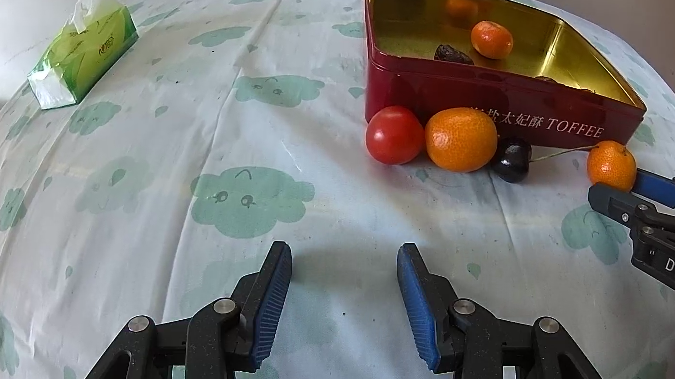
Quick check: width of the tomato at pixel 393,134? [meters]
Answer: 0.032
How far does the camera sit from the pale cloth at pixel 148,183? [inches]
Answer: 5.9
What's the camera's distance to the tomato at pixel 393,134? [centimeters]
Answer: 14.9
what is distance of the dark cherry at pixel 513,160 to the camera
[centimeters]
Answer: 14.3
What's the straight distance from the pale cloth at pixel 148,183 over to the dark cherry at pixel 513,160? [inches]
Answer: 8.3
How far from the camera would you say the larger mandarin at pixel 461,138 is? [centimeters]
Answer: 14.1
